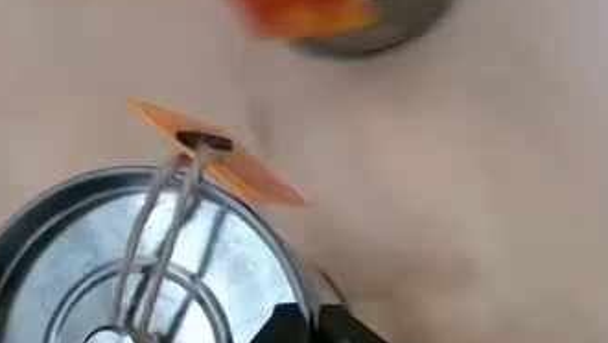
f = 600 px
Compare pixel 413,172 with the silver holder seen at 116,323: which one is closer to the camera? silver holder seen at 116,323
From where the camera is, is pixel 561,48 the more distant one compared to pixel 0,297? (Y/N) Y
What depth does the camera see pixel 126,148 at? Answer in cm. Number only. 22.2
What distance is pixel 352,17 from the camera at? Answer in cm. Number only. 17.5
What's the length of the vector from the silver holder seen at 116,323 to pixel 561,48? Answer in cm. Number only. 16.5
What's the distance between pixel 352,17 and pixel 413,172? Answer in cm. Number only. 5.5
Depth of pixel 48,159 from the viewer? Answer in cm. Number only. 22.7
How far is it from pixel 187,111 over to pixel 48,159? Answer in cm. Number only. 5.9
